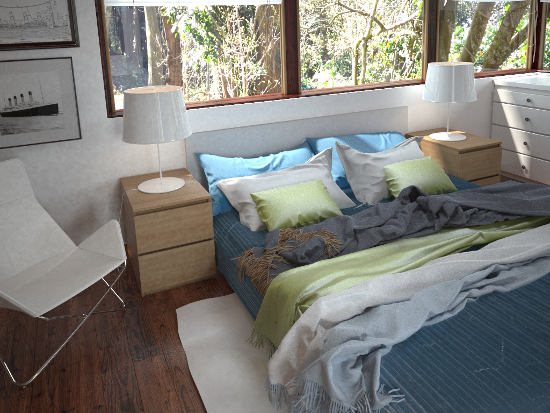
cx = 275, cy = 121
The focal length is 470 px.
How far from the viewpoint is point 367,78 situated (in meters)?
3.88

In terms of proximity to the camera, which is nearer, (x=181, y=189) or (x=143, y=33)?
(x=181, y=189)

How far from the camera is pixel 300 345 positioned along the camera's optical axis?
1.70m

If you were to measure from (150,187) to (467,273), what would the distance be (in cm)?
176

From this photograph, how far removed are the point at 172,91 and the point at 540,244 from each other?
206 centimetres

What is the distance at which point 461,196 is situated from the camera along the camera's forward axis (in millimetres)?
2693

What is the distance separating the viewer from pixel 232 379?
194 centimetres

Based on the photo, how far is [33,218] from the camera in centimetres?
249

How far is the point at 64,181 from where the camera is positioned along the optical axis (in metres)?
2.90

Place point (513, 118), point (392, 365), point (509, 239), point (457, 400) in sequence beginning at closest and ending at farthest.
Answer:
point (457, 400), point (392, 365), point (509, 239), point (513, 118)

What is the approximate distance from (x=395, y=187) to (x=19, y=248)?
7.11ft

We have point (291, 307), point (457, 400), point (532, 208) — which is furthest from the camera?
point (532, 208)

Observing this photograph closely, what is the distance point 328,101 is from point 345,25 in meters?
0.64

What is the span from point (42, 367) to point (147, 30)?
6.51 feet

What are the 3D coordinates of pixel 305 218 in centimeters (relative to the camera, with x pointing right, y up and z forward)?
(17, -55, 263)

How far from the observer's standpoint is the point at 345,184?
10.8 feet

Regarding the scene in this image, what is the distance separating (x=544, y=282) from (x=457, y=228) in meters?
0.47

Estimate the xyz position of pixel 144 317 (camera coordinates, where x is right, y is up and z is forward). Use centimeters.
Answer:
(-67, -100, 241)

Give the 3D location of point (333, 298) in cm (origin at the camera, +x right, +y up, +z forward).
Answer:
(22, -67, 178)

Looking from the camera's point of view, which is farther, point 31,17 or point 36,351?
point 31,17

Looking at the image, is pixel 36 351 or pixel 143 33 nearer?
pixel 36 351

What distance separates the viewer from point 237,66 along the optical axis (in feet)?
11.1

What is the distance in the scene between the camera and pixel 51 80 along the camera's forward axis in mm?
2743
